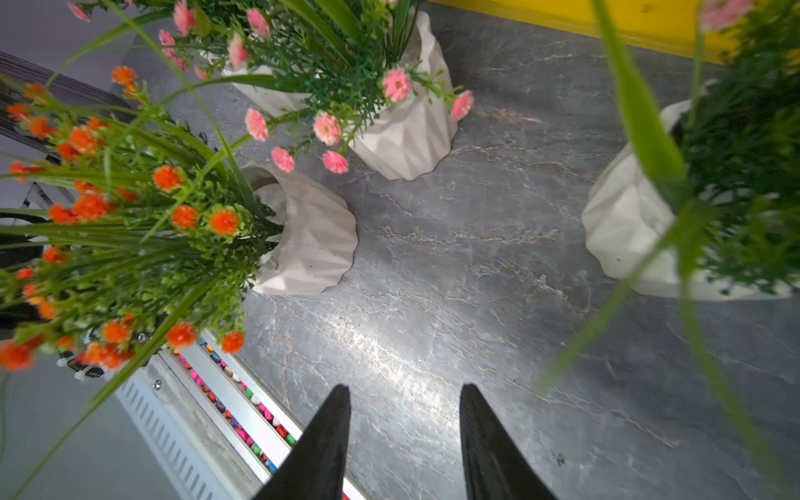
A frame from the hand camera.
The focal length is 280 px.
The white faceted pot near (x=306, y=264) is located 12.9 cm from the end effector's fingertips.
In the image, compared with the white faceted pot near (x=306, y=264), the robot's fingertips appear lower.
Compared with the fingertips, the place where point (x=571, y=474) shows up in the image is lower.
